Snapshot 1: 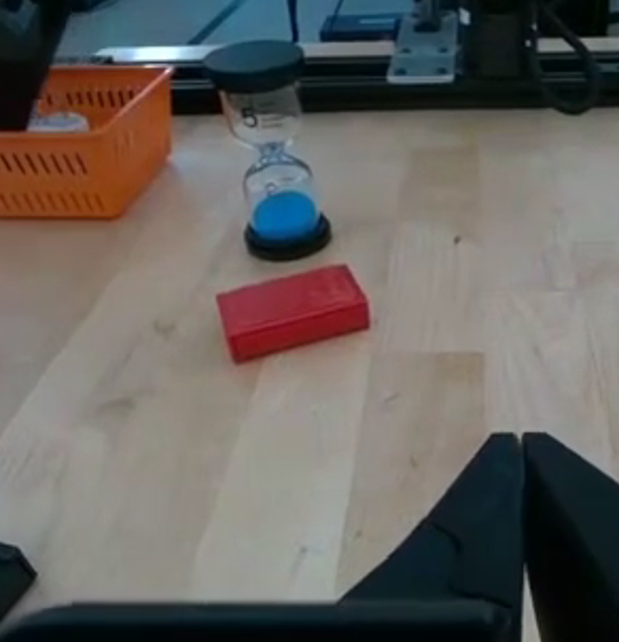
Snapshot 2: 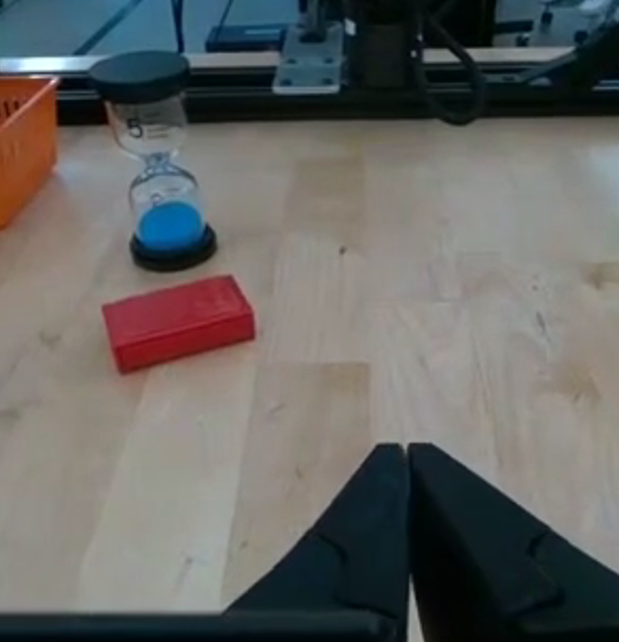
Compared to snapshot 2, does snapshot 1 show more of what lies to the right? No.
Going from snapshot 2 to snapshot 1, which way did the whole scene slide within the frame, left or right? Right.
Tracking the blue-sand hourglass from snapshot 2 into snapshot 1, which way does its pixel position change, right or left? Right.
